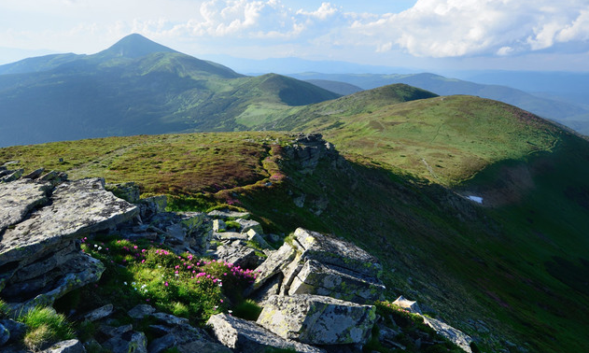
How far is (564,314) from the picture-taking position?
63981 mm

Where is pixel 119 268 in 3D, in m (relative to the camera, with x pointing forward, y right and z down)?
(12.98, -6.55, 3.45)

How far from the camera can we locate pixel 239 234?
22789 millimetres

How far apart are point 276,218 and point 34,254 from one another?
29.3 m

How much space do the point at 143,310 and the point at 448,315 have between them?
28.9 metres

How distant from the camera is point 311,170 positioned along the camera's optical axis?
6526 centimetres

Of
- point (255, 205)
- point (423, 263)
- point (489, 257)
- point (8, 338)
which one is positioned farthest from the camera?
point (489, 257)

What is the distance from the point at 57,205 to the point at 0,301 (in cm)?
587

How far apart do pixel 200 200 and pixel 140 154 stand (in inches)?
1752

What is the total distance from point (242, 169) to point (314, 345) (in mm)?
43807

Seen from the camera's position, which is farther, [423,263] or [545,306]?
[545,306]

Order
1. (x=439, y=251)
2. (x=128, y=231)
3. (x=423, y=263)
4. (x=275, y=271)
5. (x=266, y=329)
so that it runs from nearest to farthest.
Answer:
(x=266, y=329) → (x=275, y=271) → (x=128, y=231) → (x=423, y=263) → (x=439, y=251)

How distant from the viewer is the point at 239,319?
11.1 meters

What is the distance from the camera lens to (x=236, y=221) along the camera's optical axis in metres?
25.6

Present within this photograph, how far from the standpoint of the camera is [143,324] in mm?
9587

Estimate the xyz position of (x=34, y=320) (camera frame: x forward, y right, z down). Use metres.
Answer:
(7.16, -5.40, 3.00)

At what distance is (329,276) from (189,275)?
5653 millimetres

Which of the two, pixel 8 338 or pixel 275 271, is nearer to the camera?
pixel 8 338

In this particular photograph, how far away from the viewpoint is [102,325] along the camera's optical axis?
8740 mm

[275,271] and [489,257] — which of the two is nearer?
[275,271]

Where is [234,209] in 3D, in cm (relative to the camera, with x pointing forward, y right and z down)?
(3367, -578, 323)

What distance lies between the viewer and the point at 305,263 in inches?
569

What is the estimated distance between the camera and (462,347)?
1653 cm
